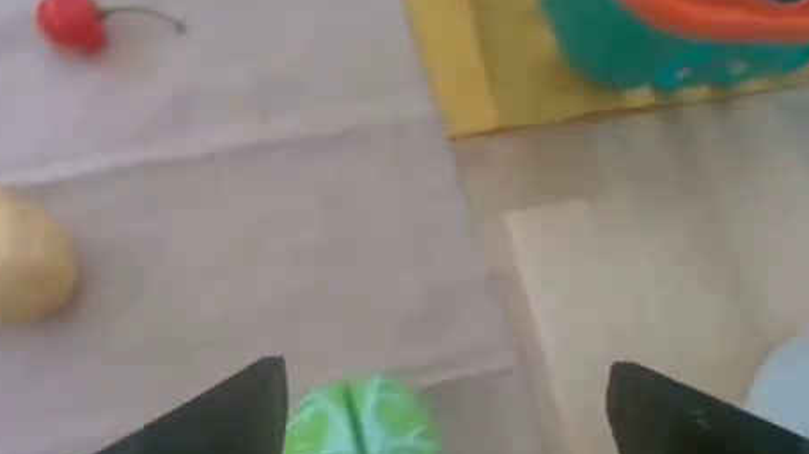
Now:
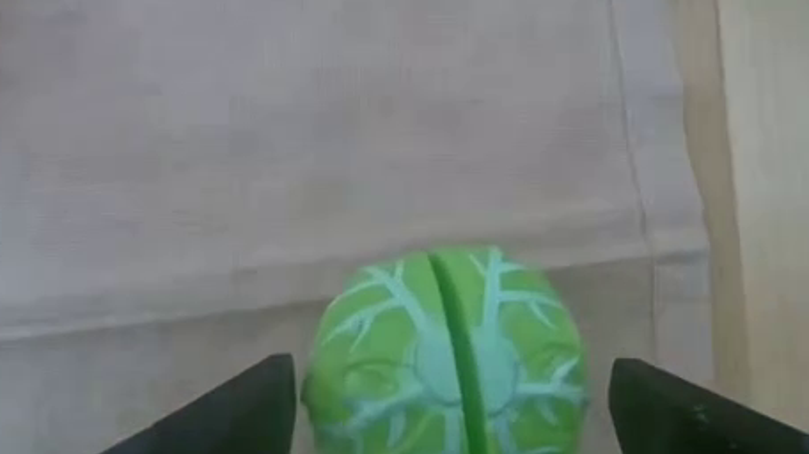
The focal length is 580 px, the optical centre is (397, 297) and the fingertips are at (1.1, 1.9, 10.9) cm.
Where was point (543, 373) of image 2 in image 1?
[402, 434]
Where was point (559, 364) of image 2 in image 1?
[412, 429]
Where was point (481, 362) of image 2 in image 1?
[366, 431]
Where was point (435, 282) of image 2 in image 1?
[342, 393]
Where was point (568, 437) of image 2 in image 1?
out of view
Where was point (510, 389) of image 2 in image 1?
[382, 444]
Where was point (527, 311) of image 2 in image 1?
[392, 402]
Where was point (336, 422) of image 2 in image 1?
out of view
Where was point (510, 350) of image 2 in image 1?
[381, 423]
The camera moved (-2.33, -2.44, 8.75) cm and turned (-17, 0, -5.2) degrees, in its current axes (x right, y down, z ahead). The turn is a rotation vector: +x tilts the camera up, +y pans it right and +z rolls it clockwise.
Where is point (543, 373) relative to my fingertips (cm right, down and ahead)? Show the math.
Same point in image 1: (402, 434)
Lens distortion: small
With the camera's turn undone = (402, 434) rotated by (17, 0, 5.2) degrees = (397, 260)
Disparity in x = 397 - 543 = -146 px
Pixels from centre = 397 - 397 = 0 px
Depth = (focal length · move right - pixels from centre · move ahead) / disparity = (580 · (-2.33) - 0 · 8.75) / (-146) = (-1351.4 - 0) / (-146) = -1351.4 / (-146) = 9.3 cm
Right of the camera = (x - centre x) · depth / focal length = (543 - 397) · 9.3 / 580 = 2.3 cm
Down from the camera = (y - centre y) · depth / focal length = (373 - 297) · 9.3 / 580 = 1.2 cm
From the fingertips = (right, down, depth) - fingertips = (2.3, 1.2, 9.3) - (1.1, 1.9, 10.9) = (1.2, -0.7, -1.6) cm
Between the fingers? maybe
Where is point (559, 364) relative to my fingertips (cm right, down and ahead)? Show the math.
Same point in image 1: (412, 429)
Lens distortion: small
With the camera's turn undone = (412, 429) rotated by (17, 0, 5.2) degrees = (408, 256)
Disparity in x = 408 - 559 = -151 px
Pixels from centre = 408 - 397 = 11 px
Depth = (focal length · move right - pixels from centre · move ahead) / disparity = (580 · (-2.33) - 11 · 8.75) / (-151) = (-1351.4 - 96.25) / (-151) = -1447.65 / (-151) = 9.6 cm
Right of the camera = (x - centre x) · depth / focal length = (559 - 397) · 9.6 / 580 = 2.7 cm
Down from the camera = (y - centre y) · depth / focal length = (364 - 297) · 9.6 / 580 = 1.1 cm
From the fingertips = (right, down, depth) - fingertips = (2.7, 1.1, 9.6) - (1.1, 1.9, 10.9) = (1.6, -0.8, -1.3) cm
Between the fingers? maybe
